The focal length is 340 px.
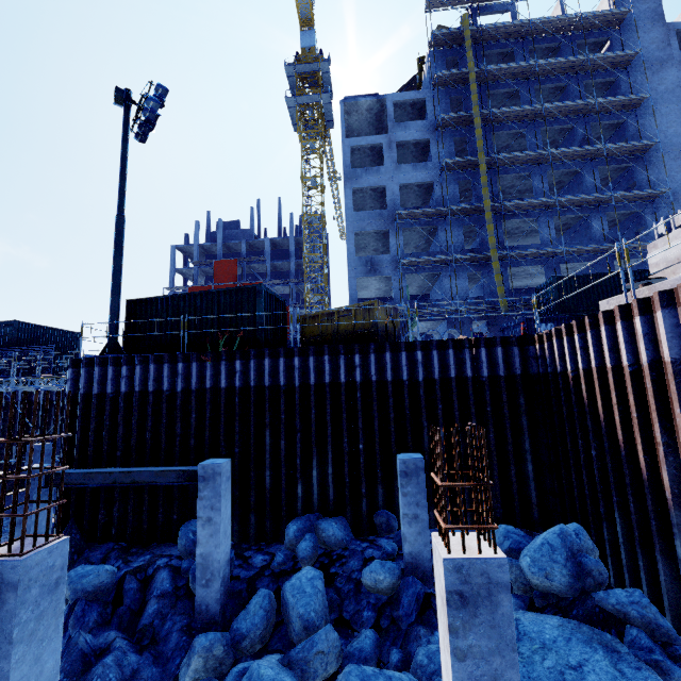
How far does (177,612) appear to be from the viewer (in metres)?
8.31

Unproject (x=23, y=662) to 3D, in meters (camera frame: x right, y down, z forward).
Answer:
(-3.34, 3.40, 3.60)

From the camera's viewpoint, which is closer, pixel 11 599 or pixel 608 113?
pixel 11 599

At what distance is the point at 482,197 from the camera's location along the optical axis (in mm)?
25766

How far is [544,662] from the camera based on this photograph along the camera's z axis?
193 inches

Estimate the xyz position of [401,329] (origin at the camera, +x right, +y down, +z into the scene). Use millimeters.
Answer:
(4857, -887, 27031)

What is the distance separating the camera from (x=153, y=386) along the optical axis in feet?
37.9

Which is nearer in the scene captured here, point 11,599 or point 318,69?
point 11,599

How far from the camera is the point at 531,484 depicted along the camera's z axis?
1011 cm

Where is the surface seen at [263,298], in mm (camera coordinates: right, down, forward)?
(-2901, -1581, 12805)

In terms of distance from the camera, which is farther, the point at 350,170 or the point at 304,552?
the point at 350,170

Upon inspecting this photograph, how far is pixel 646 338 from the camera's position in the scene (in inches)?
256

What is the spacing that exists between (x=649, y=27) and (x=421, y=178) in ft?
77.3

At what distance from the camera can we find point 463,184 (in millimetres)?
30188

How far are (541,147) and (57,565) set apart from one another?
1443 inches

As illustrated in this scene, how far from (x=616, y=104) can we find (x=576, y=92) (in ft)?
11.2

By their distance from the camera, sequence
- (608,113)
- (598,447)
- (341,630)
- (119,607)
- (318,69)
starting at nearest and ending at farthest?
(341,630), (598,447), (119,607), (608,113), (318,69)

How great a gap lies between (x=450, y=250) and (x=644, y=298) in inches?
878

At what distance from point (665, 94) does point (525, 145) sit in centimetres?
1065

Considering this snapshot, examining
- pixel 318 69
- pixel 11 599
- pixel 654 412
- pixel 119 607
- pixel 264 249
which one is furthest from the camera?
pixel 264 249

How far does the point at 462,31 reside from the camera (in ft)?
95.0

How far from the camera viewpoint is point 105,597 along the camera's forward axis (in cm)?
897

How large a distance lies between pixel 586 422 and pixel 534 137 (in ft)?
96.3
